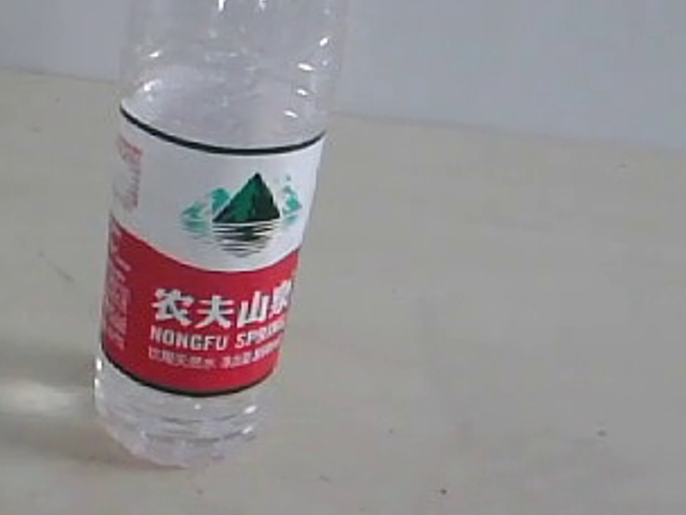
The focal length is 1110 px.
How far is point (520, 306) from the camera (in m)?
0.516
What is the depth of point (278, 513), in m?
0.385
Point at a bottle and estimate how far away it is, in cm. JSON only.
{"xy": [235, 25], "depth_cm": 31.7}
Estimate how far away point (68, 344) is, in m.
0.450
